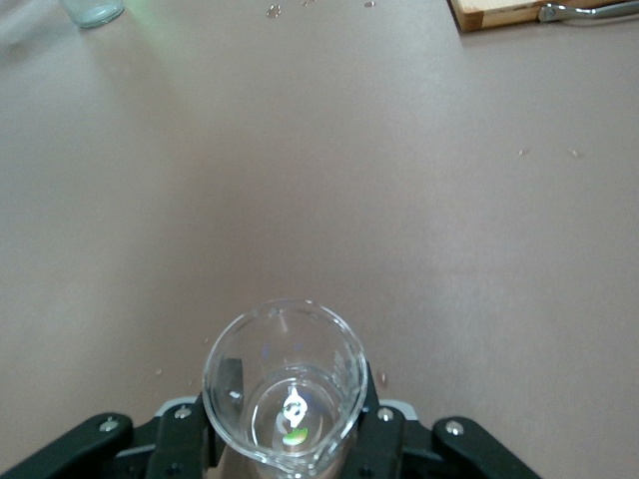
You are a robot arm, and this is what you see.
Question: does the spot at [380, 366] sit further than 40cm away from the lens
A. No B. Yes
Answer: A

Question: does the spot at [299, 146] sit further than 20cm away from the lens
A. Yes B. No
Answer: A

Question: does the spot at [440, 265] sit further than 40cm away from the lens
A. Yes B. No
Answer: B

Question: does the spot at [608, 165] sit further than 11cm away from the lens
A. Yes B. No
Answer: A

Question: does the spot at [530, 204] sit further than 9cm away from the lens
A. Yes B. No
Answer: A

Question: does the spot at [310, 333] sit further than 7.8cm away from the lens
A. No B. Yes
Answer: B

